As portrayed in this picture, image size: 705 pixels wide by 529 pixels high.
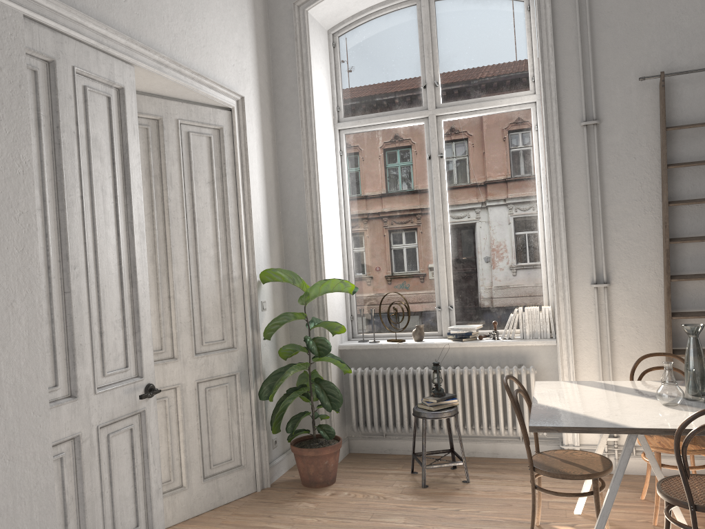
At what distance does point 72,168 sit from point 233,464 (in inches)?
94.8

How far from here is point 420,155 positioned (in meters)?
5.29

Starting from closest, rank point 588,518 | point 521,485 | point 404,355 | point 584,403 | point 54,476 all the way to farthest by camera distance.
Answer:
point 54,476, point 584,403, point 588,518, point 521,485, point 404,355

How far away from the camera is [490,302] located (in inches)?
202

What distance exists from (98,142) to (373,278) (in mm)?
2829

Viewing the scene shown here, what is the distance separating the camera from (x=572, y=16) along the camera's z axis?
4.40 metres

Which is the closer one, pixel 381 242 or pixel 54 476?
pixel 54 476

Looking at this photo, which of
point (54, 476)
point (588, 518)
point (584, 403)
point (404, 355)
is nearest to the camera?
point (54, 476)

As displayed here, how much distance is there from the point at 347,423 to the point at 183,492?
5.48 ft

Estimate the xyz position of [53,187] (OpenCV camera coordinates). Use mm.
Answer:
(-1402, -388, 2861)

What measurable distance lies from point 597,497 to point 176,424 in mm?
2592

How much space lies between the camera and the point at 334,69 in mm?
5476

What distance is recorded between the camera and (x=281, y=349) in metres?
4.74

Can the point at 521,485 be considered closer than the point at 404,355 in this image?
Yes

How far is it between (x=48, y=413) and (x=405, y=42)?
410 centimetres

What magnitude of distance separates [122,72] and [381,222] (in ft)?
8.67

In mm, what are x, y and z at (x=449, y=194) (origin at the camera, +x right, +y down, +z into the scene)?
(827, -642, 5220)

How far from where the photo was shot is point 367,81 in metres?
5.42

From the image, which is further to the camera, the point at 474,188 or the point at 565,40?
the point at 474,188

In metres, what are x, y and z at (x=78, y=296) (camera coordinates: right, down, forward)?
(-1.32, 0.13, 2.94)

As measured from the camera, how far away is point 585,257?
14.5ft

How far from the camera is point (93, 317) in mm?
3060

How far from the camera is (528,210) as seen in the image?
502 cm
